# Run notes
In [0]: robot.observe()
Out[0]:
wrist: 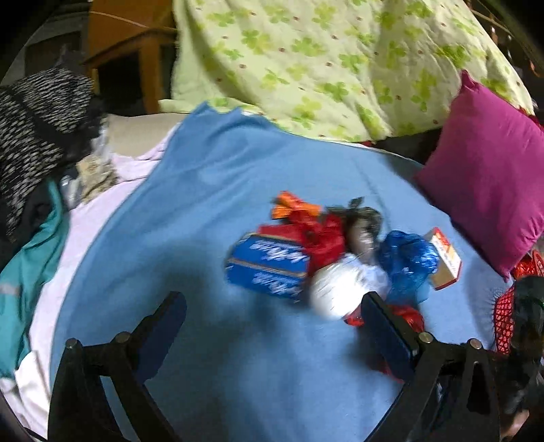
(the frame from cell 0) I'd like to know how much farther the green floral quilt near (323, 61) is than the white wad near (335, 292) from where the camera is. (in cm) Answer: ~43.6 cm
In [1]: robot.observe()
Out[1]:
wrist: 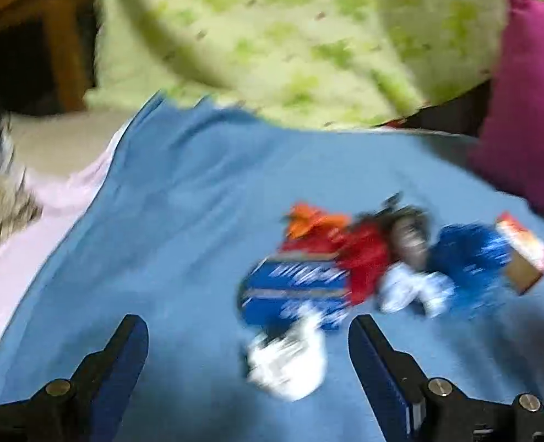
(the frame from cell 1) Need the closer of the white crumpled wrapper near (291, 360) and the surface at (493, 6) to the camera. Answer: The white crumpled wrapper near (291, 360)
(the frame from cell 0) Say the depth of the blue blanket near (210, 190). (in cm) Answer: ~36.8 cm
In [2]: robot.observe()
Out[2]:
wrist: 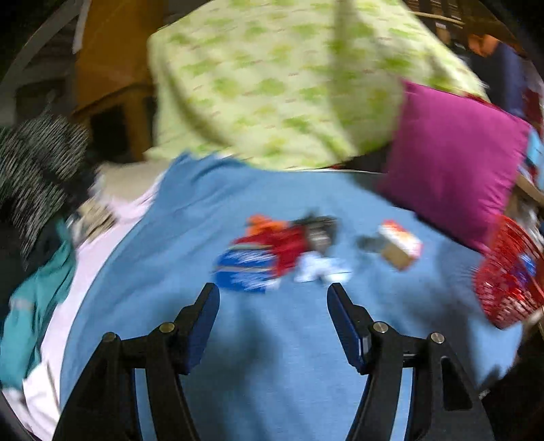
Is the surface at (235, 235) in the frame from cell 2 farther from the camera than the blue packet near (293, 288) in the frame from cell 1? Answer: Yes
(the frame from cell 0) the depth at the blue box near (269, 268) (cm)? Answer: ~22.5 cm
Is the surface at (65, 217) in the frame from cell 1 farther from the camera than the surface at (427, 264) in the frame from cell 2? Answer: Yes
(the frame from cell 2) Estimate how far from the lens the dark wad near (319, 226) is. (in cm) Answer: ~33.4 cm
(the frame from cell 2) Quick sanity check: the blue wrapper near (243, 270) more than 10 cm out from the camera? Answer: Yes
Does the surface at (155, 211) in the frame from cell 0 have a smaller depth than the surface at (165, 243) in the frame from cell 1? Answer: Yes
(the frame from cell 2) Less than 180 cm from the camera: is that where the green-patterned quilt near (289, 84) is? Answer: Yes
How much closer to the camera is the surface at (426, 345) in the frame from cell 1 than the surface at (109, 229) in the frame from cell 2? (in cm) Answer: 21.9 cm
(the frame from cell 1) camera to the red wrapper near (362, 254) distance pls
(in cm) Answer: ~30.8 cm
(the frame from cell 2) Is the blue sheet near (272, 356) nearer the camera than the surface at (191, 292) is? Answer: Yes
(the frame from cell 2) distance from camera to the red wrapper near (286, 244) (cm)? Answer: ~32.8 cm
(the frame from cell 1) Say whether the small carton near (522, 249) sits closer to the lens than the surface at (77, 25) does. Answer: Yes
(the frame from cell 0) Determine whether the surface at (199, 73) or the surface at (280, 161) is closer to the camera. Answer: The surface at (280, 161)
